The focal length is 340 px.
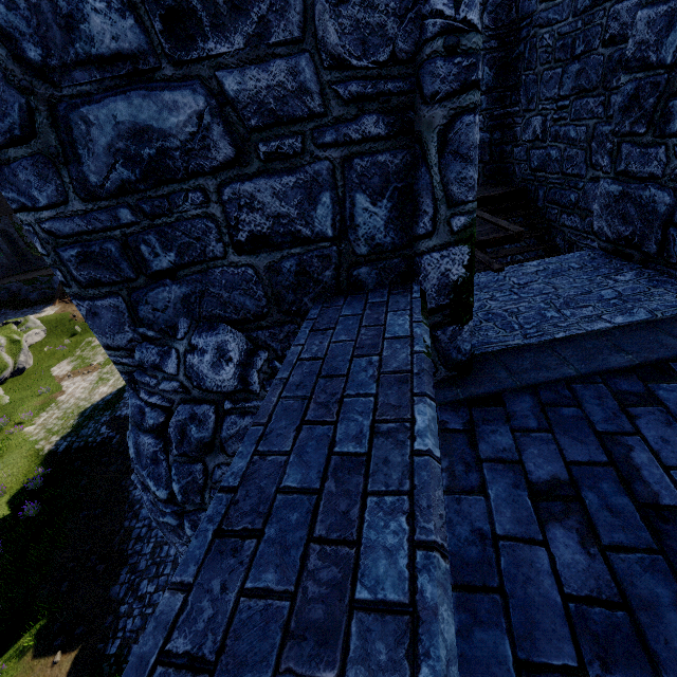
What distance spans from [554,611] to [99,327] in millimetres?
3823

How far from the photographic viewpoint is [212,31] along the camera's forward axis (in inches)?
81.2

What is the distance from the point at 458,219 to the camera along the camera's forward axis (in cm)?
258

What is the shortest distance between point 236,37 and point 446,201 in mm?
1712

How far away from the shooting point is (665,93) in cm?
373

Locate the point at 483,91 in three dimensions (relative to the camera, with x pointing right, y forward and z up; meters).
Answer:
(3.90, 9.07, 6.62)

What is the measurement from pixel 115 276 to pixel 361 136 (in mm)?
2219

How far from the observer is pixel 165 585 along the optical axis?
11203 mm

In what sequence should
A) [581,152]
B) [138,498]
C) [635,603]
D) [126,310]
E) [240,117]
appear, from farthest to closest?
[138,498] > [581,152] > [126,310] > [240,117] > [635,603]

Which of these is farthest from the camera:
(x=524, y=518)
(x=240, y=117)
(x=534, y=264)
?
(x=534, y=264)

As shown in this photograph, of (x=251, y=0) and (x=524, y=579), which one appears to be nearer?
(x=524, y=579)

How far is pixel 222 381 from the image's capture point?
3.03 metres

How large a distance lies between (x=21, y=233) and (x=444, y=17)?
51300 millimetres

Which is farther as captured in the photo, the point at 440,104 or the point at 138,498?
the point at 138,498

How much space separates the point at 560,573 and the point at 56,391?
28508 millimetres

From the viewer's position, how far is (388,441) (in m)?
1.56

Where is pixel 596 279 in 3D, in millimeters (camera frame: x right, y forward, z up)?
(3314, 4355, 755)

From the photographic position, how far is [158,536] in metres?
12.7

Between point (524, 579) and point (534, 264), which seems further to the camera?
point (534, 264)

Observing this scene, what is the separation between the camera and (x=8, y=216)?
36.2m

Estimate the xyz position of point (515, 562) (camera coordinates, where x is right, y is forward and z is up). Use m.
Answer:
(1.02, 1.95, -1.29)

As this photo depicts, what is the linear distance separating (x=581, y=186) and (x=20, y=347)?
35108 millimetres

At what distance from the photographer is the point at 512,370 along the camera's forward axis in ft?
10.6
